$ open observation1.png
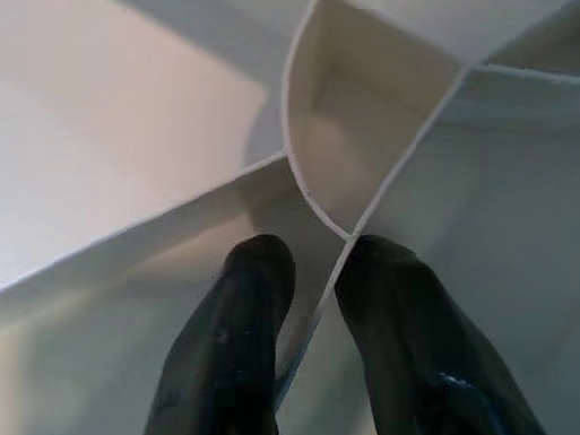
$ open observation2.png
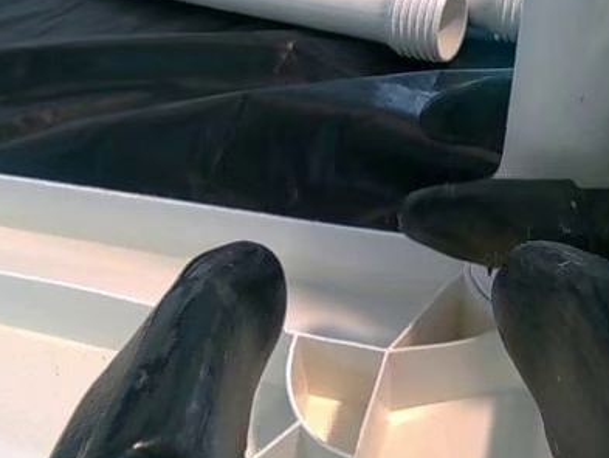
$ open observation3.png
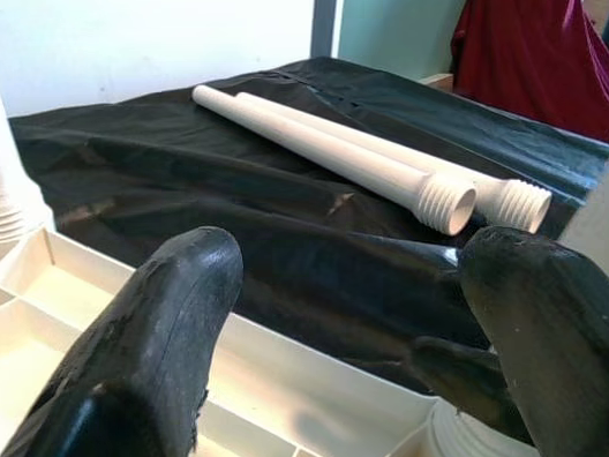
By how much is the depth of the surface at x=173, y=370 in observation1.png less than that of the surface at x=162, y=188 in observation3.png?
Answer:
40.1 cm.
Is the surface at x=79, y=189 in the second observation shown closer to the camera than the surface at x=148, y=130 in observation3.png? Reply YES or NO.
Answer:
YES.
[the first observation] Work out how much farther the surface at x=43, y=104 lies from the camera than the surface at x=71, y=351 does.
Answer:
2.3 cm.
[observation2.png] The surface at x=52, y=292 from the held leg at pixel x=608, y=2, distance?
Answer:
19.9 cm.
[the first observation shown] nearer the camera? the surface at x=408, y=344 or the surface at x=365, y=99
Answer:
The surface at x=408, y=344.
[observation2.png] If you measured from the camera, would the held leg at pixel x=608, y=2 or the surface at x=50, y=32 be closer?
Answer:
The held leg at pixel x=608, y=2.
